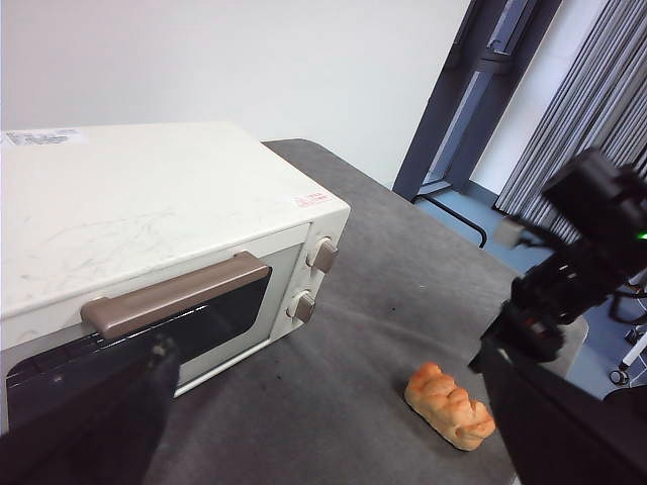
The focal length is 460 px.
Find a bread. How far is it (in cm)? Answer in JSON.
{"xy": [450, 405], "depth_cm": 52.4}
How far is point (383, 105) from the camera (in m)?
1.442
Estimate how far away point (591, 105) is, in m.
3.063
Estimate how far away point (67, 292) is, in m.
0.267
